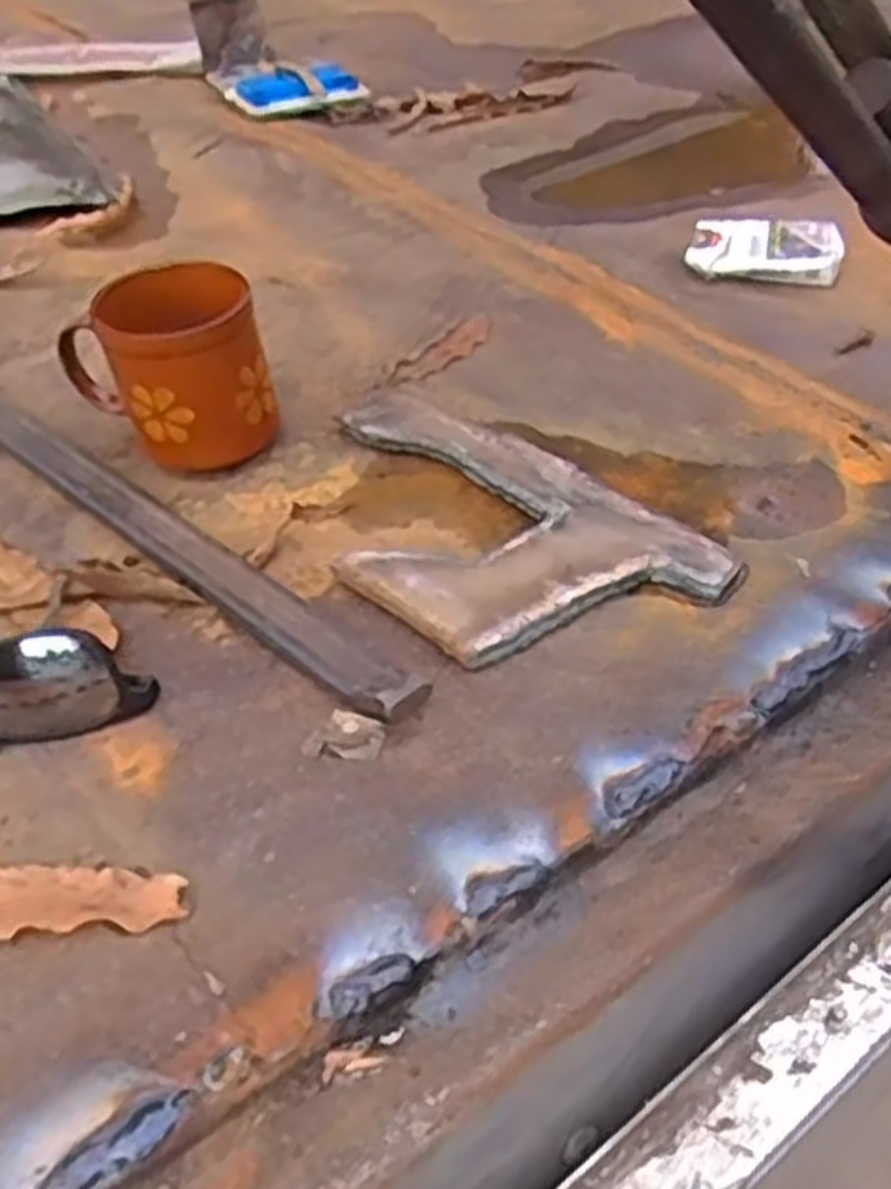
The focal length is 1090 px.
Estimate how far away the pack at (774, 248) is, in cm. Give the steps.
Edges: (685, 250), (845, 255)
True size ≈ 11.1 cm
Size in pixels = √((845 − 685)² + (255 − 250)²) = 160 px
Depth = focal length × true size ÷ size in pixels = 1090 × 11.1 ÷ 160 = 75.6 cm
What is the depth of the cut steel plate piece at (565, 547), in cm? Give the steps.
Edges: (357, 407), (720, 604)
True size ≈ 20.3 cm
Size in pixels = √((720 − 357)² + (604 − 407)²) = 413 px
Depth = focal length × true size ÷ size in pixels = 1090 × 20.3 ÷ 413 = 53.6 cm
